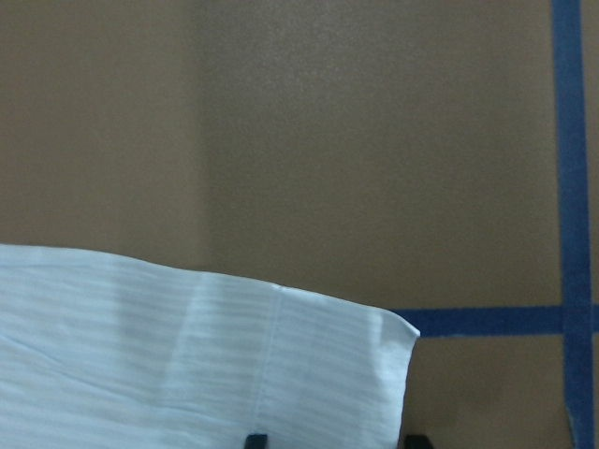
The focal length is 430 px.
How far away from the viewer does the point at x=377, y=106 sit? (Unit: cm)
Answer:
Around 15.0 cm
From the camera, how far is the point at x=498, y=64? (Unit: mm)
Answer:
Around 149 mm
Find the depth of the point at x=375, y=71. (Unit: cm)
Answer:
Around 15.0 cm
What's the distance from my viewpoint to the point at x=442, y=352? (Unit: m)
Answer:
Around 0.149 m
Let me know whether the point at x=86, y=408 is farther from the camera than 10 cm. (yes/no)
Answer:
Yes
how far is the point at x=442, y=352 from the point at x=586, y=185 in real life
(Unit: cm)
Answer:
Around 7.6 cm
